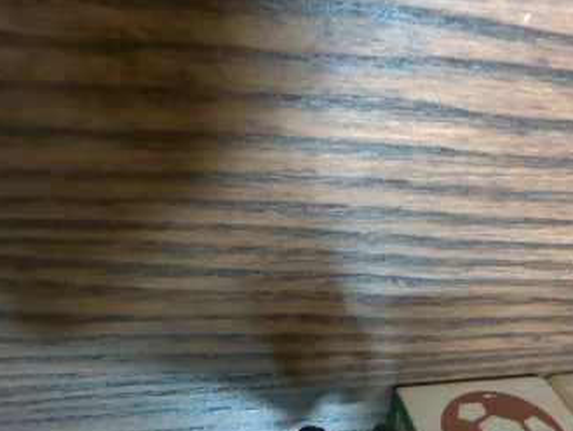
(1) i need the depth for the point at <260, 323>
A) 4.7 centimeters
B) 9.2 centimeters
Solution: B
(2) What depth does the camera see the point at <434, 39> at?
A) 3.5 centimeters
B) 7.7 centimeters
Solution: B
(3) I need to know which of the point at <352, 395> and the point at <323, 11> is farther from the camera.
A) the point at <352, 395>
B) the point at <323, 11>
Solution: A
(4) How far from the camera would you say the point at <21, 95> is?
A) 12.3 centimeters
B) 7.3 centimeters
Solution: B
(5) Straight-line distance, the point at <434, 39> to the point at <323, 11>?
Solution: 1.6 centimeters
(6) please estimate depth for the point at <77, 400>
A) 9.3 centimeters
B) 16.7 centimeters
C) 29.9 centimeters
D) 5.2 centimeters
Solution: A
